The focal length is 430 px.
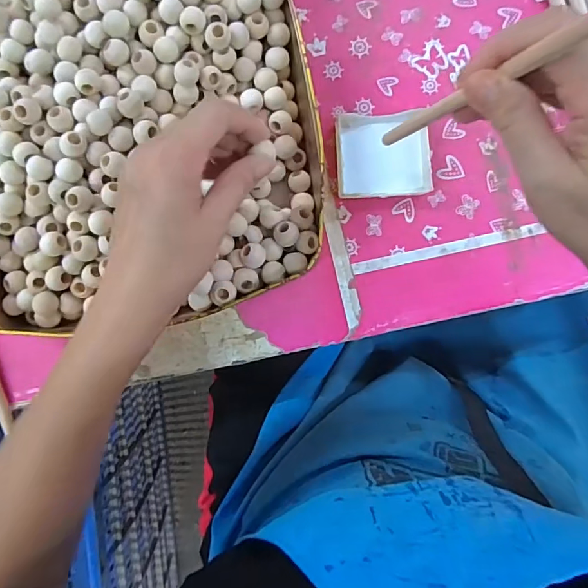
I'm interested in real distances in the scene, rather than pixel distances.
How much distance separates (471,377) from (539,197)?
0.972 ft

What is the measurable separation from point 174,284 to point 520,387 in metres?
0.38

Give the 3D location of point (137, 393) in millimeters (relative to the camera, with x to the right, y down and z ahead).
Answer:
(-328, 202, 901)

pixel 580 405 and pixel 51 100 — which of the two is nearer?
pixel 51 100

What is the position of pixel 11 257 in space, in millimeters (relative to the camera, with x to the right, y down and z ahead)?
(-230, -30, 330)

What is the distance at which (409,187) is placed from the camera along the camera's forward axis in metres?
0.38

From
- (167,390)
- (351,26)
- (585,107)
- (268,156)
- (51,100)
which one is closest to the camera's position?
(585,107)

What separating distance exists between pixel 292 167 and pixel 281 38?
10.3 centimetres

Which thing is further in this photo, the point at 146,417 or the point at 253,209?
the point at 146,417

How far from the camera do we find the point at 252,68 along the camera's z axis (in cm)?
33.2

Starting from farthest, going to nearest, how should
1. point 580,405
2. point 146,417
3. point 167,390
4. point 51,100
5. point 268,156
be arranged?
point 167,390, point 146,417, point 580,405, point 51,100, point 268,156

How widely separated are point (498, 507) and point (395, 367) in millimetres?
221

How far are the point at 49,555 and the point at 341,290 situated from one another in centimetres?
27.4

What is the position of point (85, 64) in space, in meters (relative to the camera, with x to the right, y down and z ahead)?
(-0.162, -0.178, 0.302)

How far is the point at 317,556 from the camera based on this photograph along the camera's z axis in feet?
0.88

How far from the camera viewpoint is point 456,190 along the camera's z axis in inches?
15.11

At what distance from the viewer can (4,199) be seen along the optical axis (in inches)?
12.03

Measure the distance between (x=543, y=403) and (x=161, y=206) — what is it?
1.353ft

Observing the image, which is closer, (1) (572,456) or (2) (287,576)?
(2) (287,576)

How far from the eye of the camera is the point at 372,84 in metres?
0.38

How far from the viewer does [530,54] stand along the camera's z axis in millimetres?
201

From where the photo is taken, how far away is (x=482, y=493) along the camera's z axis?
11.13 inches

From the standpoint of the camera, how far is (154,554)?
35.92 inches
